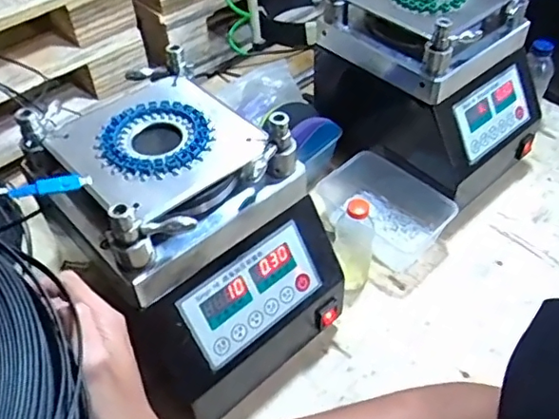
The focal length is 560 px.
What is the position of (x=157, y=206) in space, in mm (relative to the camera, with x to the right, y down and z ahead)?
(-111, -3, 510)

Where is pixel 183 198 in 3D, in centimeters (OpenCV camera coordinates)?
(-8.8, -1.1, 52.0)

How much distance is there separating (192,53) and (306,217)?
0.699 meters

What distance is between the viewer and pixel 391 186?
0.856m

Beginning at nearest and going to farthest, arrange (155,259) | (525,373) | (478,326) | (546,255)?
(525,373), (155,259), (478,326), (546,255)

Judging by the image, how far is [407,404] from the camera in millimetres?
410

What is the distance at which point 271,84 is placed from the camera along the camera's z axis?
86.8 cm

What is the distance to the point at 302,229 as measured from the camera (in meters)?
0.613

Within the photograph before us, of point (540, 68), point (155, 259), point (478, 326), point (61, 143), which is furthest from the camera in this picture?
point (540, 68)

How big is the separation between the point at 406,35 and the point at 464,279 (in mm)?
348

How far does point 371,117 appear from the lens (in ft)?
3.074

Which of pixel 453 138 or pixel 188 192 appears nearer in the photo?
pixel 188 192

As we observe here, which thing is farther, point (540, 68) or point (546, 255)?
point (540, 68)

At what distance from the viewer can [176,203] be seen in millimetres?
517

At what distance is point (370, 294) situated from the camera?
30.04 inches

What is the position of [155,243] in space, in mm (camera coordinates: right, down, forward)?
(-111, 30, 506)

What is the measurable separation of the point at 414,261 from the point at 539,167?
1.094ft

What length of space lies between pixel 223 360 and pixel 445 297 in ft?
1.126

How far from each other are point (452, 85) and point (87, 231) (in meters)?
0.496

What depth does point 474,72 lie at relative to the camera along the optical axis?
2.502 ft

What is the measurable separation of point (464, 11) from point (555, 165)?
0.353 metres

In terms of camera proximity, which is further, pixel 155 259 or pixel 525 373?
pixel 155 259

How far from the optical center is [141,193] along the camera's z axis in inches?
20.24
